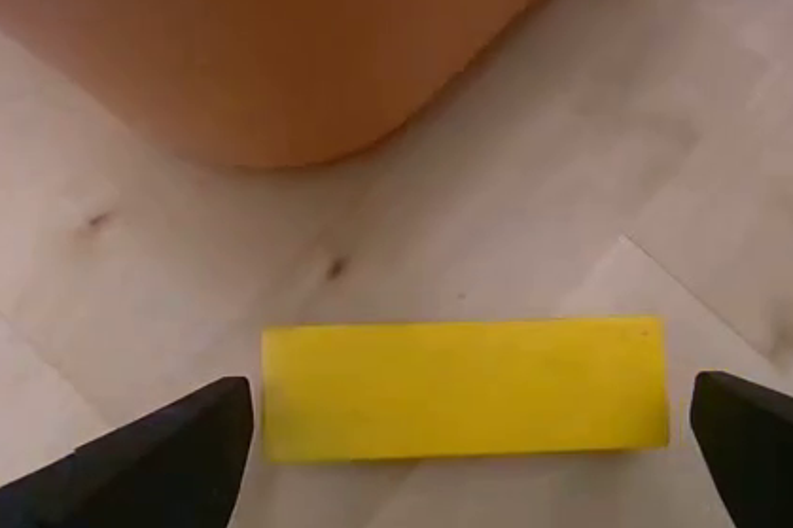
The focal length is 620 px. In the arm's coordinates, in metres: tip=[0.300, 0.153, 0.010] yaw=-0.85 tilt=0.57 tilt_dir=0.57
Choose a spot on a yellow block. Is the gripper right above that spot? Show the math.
Yellow block: at (464, 388)
Spot straight below the gripper: (467, 412)
Error right in the image ≈ 0.000 m
Error up in the image ≈ 0.004 m
Image right, in the arm's axes = (cos(yaw), sin(yaw)) = (cos(-0.85), sin(-0.85)) = (0.660, -0.751)
Image up, in the arm's axes = (-sin(yaw), cos(yaw)) = (0.751, 0.660)
Move = error right · image right + error up · image up = 0.000 · (0.660, -0.751) + 0.004 · (0.751, 0.660) = (0.003, 0.003) m
New position = tip + move = (0.300, 0.153) + (0.003, 0.003) = (0.303, 0.156) m
Distance to move = √(0.003² + 0.003²) = 0.004 m
Lined up (within 0.02 m)? 0.004 < 0.02, so yes
